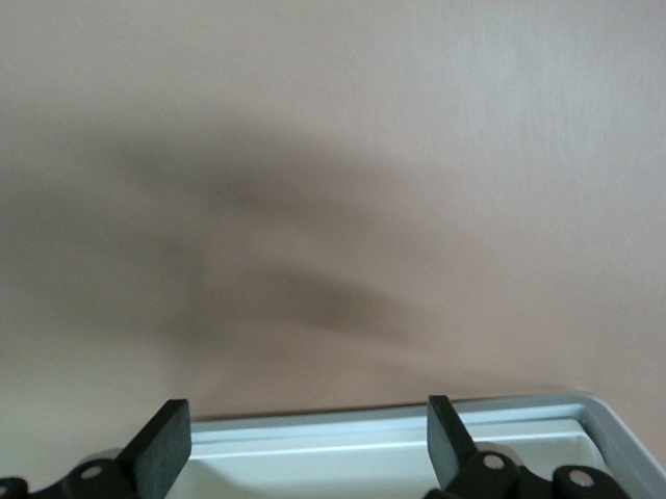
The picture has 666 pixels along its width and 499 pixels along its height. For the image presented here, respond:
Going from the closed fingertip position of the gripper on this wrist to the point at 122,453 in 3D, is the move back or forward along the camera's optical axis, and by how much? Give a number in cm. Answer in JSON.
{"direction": "back", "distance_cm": 4.9}

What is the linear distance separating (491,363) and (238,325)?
0.16 meters

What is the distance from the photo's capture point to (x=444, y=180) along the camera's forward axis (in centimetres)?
20.8

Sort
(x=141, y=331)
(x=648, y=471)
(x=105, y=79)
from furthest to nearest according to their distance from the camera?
(x=141, y=331)
(x=105, y=79)
(x=648, y=471)

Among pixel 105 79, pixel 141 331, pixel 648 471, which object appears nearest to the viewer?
pixel 648 471

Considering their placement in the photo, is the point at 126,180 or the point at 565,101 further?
the point at 126,180

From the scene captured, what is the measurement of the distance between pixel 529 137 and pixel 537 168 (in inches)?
0.64

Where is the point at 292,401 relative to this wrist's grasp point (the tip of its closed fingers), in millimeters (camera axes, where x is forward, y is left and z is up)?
(105, 19, -37)

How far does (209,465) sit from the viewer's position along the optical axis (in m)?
0.27

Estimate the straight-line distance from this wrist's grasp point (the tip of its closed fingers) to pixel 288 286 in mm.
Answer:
89

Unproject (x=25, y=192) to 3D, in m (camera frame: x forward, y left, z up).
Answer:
(0.238, 0.185, 0.036)

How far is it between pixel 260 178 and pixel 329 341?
10.7 centimetres

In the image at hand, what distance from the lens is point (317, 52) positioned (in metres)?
0.19

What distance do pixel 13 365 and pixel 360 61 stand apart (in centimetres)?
31.1

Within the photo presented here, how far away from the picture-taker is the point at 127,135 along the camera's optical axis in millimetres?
219

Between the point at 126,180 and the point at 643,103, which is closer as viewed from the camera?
the point at 643,103

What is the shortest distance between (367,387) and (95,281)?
18.6cm

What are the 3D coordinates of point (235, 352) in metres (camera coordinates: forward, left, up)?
(0.260, 0.065, -0.064)

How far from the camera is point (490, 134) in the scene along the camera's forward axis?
0.20 meters

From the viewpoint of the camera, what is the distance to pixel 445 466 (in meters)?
0.12

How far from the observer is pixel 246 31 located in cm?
19.5

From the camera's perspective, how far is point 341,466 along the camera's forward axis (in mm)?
252

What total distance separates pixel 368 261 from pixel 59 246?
0.19 metres

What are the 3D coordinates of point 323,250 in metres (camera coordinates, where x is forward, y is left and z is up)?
(0.229, 0.007, 0.002)

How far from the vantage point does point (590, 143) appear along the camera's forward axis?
0.19 metres

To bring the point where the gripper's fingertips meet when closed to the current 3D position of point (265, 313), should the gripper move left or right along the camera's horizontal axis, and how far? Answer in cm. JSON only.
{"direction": "left", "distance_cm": 3.3}

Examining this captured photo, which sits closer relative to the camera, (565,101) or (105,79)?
(565,101)
